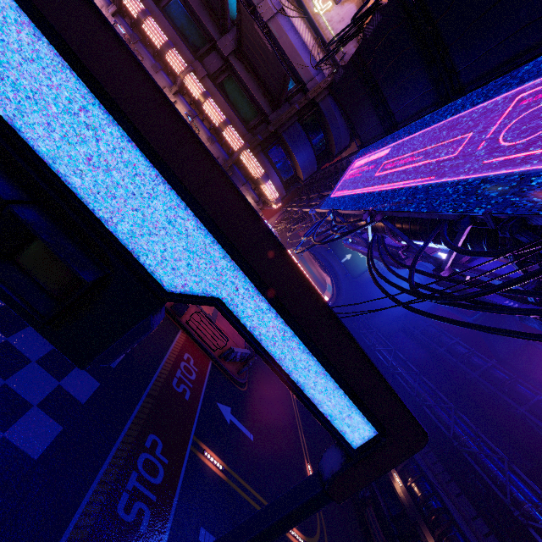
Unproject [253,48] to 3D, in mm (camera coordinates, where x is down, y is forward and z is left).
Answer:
(-12068, 14711, 942)

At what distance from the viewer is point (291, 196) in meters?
41.7

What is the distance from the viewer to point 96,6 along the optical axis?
1455 mm

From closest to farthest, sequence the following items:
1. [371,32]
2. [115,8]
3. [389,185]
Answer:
[389,185]
[371,32]
[115,8]

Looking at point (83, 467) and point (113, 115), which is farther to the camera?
point (83, 467)

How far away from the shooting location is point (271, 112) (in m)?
17.3

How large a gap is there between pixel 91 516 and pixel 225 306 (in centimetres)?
817

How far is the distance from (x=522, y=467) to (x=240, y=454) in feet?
107

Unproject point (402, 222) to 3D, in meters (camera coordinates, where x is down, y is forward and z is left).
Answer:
(-1.67, 9.32, -4.53)

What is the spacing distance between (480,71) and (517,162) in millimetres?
5662

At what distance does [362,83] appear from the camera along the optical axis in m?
13.6

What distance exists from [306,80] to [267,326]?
19.6m

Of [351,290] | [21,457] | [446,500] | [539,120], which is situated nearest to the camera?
[539,120]

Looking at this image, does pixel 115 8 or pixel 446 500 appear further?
pixel 446 500

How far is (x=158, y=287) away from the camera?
1.85 meters

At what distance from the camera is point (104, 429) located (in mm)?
8039

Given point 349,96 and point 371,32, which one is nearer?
point 371,32

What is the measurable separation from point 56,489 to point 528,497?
26.0 metres

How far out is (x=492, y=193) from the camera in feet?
17.4

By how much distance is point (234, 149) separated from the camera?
675 inches

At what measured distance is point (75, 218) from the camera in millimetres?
1687

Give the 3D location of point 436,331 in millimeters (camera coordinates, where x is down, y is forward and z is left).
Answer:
(8072, 36125, -22070)

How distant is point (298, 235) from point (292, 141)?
23.5 metres
